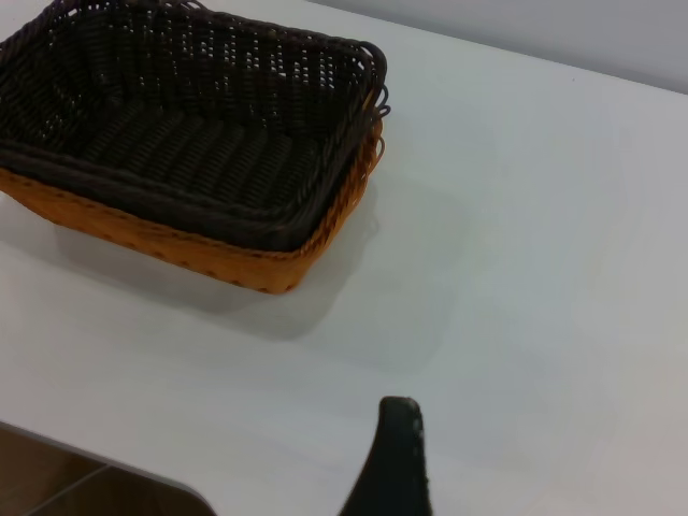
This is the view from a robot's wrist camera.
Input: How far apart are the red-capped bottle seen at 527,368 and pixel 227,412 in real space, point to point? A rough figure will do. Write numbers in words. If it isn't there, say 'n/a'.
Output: n/a
Input: Depth reading at pixel 596,315? A rough figure will do. Write numbers in words.
Output: Fifty-five centimetres
Input: In three-dimensional space, how far apart are pixel 404,470 and the nested baskets seen at 204,161? A rough figure will do. Write numbers in words. If it isn't there, say 'n/a'.
Output: Fifty-five centimetres
